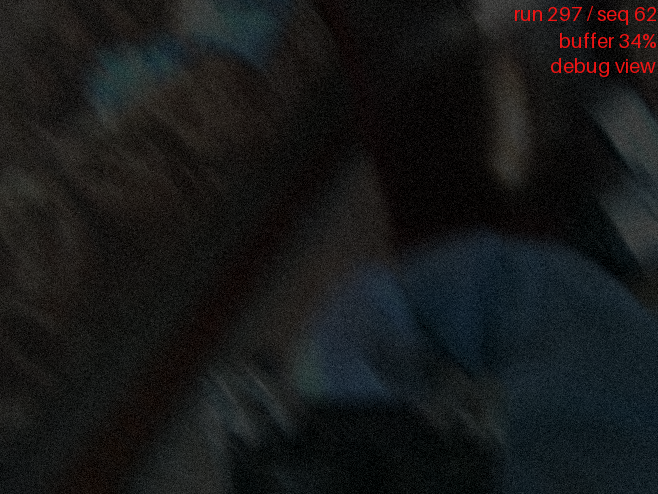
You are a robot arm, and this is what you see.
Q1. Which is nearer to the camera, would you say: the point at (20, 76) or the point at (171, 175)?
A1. the point at (171, 175)

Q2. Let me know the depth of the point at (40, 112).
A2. 94.0 centimeters

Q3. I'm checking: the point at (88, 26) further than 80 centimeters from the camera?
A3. yes

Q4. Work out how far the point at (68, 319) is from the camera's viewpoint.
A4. 46.9 centimeters

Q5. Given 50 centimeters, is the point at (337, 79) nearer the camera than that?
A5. no

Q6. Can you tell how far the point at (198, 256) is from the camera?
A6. 72.8 centimeters

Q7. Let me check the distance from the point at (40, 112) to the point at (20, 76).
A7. 9.1 centimeters

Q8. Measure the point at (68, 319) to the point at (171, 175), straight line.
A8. 23.6 centimeters

